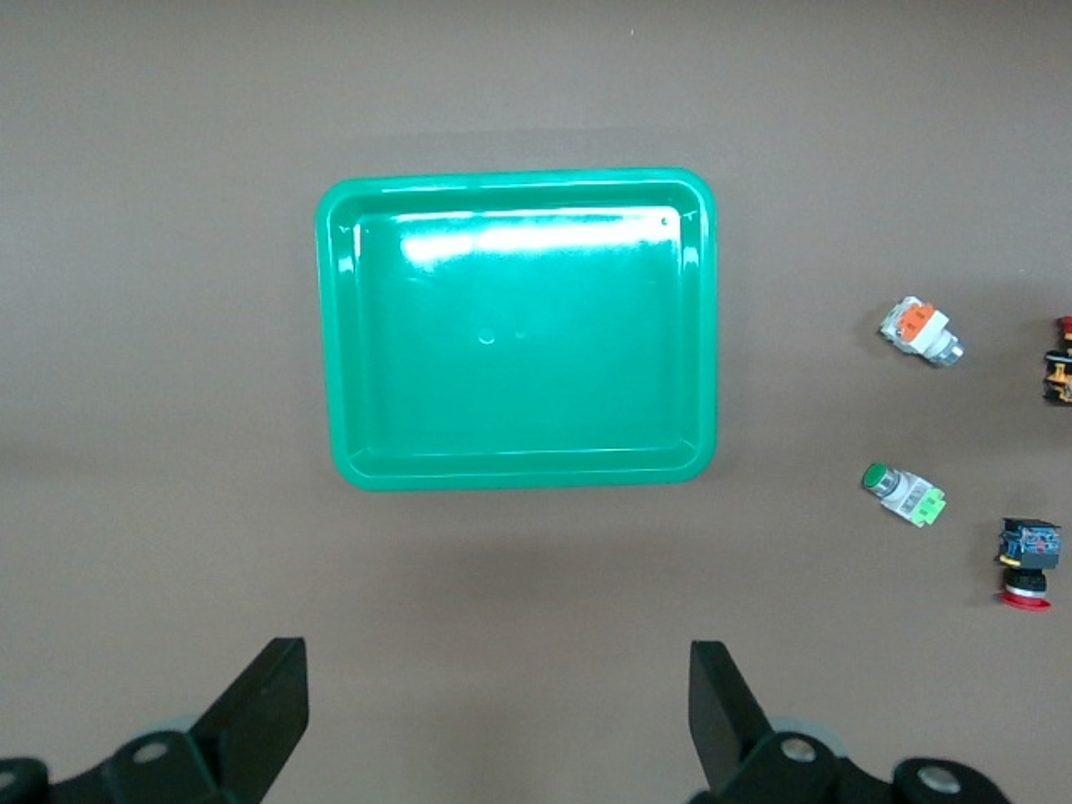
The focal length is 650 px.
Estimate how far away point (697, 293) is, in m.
0.546
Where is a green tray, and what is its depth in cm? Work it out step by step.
Location: (520, 319)
Edges: (323, 336), (713, 323)
Size in pixels = √((713 - 323)² + (336 - 323)²) = 390 px
True size ≈ 32.9 cm
Distance = focal length × true size / size in pixels = 650 × 32.9 / 390 = 54.8 cm
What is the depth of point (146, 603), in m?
0.612
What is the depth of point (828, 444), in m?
0.584
